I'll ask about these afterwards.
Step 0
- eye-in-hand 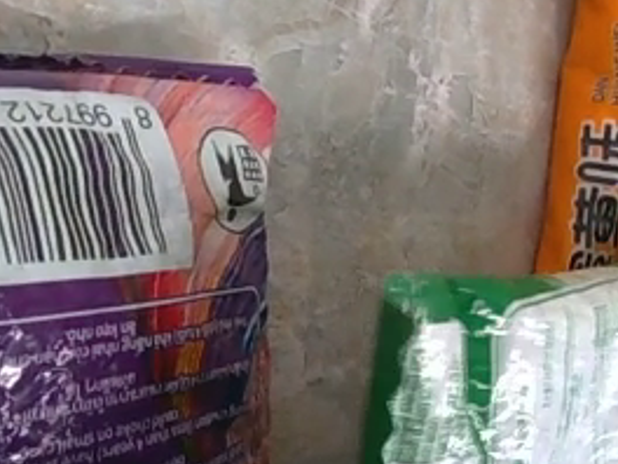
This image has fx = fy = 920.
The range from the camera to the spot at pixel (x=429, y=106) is 14.8 centimetres.
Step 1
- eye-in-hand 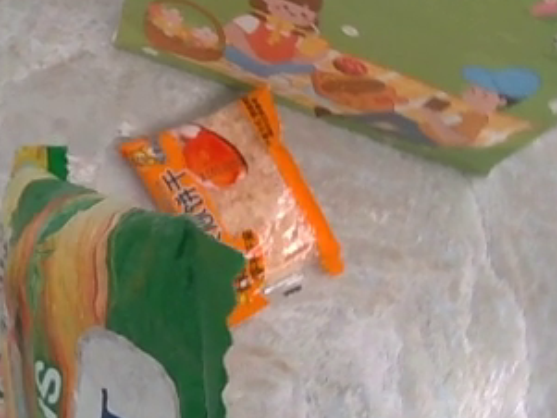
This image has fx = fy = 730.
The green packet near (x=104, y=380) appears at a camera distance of 11.9 centimetres.
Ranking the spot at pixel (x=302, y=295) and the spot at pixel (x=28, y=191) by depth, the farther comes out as the spot at pixel (x=302, y=295).
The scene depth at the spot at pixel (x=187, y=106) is 36.4 centimetres.
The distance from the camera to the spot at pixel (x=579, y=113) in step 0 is 16.7 centimetres.
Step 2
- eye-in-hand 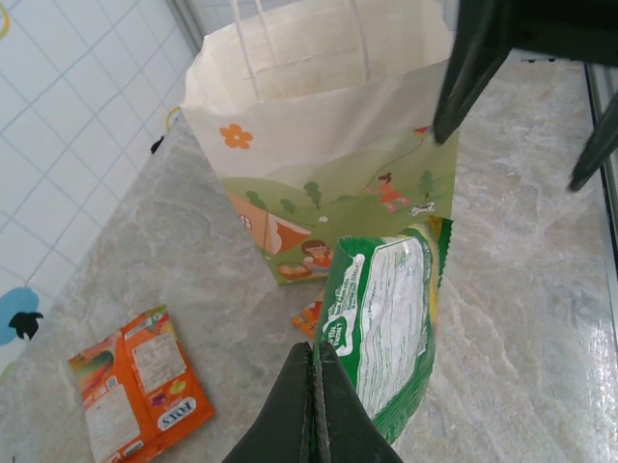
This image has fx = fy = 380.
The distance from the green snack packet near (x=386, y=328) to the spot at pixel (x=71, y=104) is 65.4 centimetres.
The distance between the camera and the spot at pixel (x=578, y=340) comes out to 36.6 centimetres.
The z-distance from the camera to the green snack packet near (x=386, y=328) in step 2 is 12.4 centimetres.
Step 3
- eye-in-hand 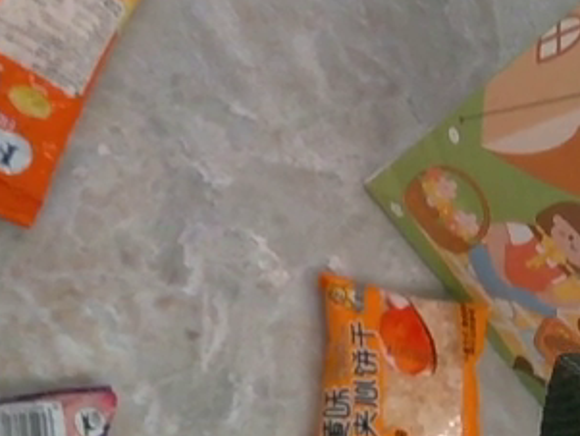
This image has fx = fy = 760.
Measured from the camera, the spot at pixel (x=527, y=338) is 34.5 centimetres away.
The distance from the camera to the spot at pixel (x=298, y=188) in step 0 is 12.8 centimetres.
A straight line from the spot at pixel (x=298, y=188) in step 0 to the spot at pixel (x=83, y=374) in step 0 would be 5.7 centimetres long.
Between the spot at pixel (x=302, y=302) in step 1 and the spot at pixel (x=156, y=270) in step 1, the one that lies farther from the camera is the spot at pixel (x=302, y=302) in step 1.
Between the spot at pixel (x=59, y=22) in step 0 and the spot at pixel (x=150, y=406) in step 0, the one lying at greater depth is the spot at pixel (x=59, y=22) in step 0.
